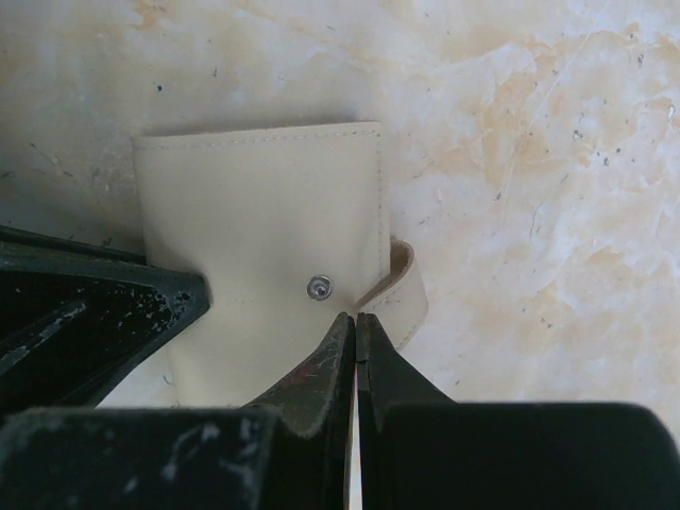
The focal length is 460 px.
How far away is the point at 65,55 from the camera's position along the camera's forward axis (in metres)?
0.131

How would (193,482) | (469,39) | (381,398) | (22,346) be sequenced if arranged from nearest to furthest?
(193,482) < (381,398) < (22,346) < (469,39)

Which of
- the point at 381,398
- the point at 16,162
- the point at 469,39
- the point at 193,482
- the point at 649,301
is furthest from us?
the point at 649,301

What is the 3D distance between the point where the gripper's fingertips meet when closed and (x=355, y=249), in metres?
0.023

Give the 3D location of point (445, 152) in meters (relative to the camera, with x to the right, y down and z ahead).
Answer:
(0.039, -0.038, 0.169)

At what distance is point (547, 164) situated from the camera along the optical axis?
0.598ft

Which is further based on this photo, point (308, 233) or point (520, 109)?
point (520, 109)

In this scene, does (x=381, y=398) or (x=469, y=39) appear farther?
(x=469, y=39)

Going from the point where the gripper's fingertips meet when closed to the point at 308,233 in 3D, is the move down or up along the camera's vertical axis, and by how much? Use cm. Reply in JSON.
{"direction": "up", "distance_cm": 2.8}

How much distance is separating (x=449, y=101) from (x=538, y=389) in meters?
0.141

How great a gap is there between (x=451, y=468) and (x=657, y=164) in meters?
0.224

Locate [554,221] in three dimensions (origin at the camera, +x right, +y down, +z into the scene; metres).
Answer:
(0.092, -0.014, 0.190)

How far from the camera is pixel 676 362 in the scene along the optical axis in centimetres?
23.7

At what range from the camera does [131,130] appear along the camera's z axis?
140mm

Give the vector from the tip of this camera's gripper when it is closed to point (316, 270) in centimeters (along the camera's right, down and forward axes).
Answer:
(-1.4, -1.6, 0.1)

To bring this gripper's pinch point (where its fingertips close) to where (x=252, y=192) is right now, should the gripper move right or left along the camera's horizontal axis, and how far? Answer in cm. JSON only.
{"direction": "left", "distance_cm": 3.2}

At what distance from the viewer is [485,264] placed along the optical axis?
186mm

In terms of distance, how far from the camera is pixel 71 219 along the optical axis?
5.58 inches

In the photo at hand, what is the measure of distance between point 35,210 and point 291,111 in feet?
0.266

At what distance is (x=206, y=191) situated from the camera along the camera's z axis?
0.134m

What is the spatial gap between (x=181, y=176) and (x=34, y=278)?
0.044 m

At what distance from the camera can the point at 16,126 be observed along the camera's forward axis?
0.132m

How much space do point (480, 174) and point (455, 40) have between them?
49 mm

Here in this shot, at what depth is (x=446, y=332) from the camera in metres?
0.190

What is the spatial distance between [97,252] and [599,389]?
0.232 metres

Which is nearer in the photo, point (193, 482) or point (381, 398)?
point (193, 482)

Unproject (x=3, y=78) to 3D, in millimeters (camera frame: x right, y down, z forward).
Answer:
(-90, -48, 129)
